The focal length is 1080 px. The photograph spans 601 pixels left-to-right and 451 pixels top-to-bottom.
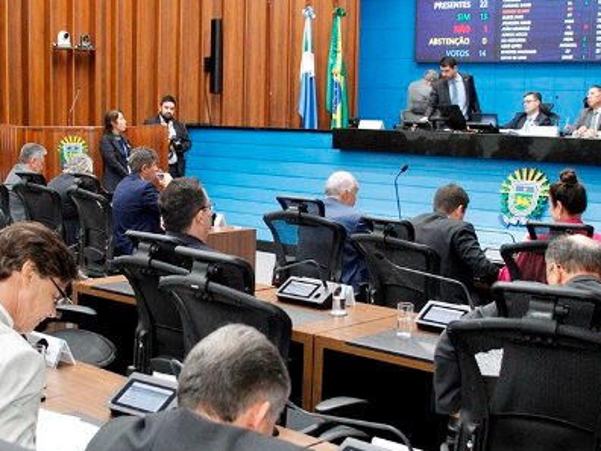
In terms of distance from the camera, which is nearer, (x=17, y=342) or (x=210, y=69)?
(x=17, y=342)

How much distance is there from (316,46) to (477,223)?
3984mm

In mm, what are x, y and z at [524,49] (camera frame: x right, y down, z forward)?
(2319, -1821, 11428)

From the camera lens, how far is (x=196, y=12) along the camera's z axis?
12316 mm

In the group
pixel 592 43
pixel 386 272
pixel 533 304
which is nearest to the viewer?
pixel 533 304

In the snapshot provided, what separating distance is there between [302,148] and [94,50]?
292 cm

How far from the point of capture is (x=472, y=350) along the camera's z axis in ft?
9.94

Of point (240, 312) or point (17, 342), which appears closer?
point (17, 342)

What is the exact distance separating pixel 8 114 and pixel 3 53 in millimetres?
628

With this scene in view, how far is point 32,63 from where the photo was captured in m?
11.5

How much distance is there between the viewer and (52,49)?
11.6m

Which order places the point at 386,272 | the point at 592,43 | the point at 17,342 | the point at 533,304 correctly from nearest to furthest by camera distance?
the point at 17,342 → the point at 533,304 → the point at 386,272 → the point at 592,43

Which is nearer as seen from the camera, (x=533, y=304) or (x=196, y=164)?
(x=533, y=304)

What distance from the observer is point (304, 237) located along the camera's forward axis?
591cm

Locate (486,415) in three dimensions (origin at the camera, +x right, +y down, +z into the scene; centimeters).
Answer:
(53, 54, 307)

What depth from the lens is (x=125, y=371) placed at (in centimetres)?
521

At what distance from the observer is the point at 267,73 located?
12468mm

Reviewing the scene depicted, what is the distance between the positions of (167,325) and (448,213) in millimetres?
2127

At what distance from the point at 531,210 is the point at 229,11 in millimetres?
5005

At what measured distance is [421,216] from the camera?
18.5 feet

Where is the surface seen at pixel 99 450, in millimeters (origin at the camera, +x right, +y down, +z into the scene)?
(-353, 394, 1864)

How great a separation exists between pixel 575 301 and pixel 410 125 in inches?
290

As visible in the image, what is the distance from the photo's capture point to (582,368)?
2.88 metres
